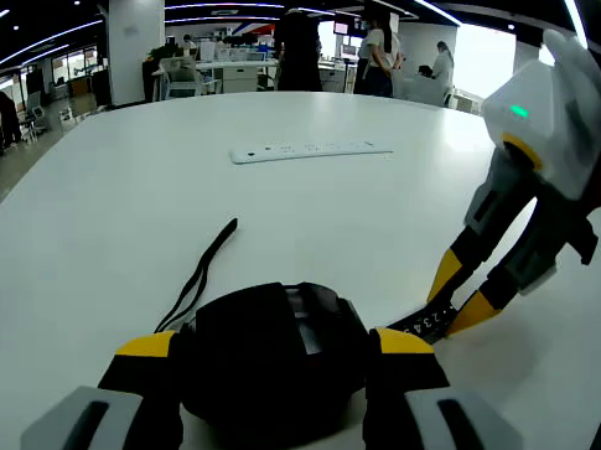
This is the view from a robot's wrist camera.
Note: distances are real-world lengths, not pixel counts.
Distance from point (221, 290) to point (186, 65)? About 270.8 centimeters
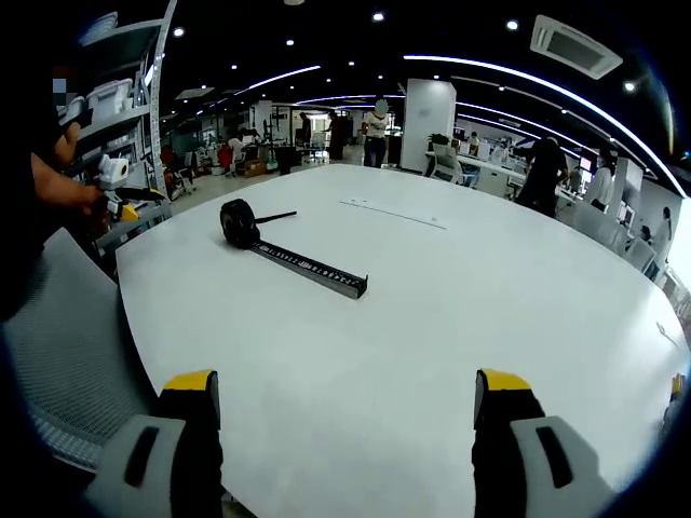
Distance from point (213, 381) to point (475, 331)? About 27.8 centimeters
